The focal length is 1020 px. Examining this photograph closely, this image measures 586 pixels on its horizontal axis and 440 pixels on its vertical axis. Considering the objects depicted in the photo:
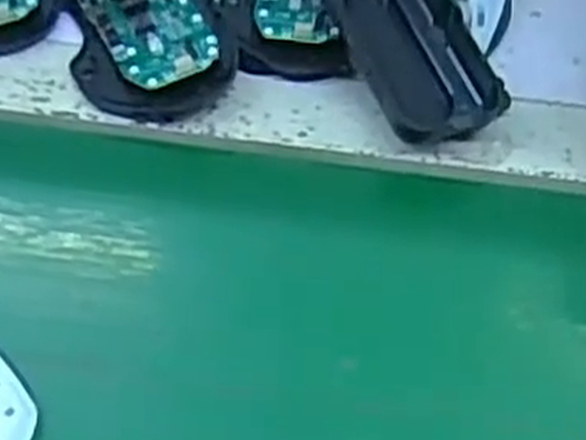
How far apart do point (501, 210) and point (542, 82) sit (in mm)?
82

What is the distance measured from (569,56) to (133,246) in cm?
23.8

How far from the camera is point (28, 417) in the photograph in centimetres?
36.4

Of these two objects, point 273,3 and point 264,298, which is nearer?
point 264,298

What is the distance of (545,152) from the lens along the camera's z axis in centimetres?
46.0

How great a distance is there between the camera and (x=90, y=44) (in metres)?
0.50

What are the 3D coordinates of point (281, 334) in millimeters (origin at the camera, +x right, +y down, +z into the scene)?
(-4, 47, 419)

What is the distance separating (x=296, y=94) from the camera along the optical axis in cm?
48.0

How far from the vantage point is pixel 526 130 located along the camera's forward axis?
46.9 centimetres

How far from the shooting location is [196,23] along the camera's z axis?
0.49 meters

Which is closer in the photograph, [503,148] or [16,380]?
[16,380]

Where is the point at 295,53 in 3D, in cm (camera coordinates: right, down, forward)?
(0.2, -7.8, 48.7)

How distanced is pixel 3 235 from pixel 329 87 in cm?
16.0

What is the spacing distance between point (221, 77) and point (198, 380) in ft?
0.49

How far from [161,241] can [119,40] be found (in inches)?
4.33

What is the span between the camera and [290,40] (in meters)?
0.49

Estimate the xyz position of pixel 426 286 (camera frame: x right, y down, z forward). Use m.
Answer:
(0.057, 0.028, 0.434)

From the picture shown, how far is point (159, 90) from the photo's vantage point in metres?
0.47

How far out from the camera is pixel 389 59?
47.8 cm

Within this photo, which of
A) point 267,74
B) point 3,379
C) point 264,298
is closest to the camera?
point 3,379

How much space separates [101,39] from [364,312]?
182mm

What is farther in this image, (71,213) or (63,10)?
(63,10)

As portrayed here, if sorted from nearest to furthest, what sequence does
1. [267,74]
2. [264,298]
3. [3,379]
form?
[3,379]
[264,298]
[267,74]
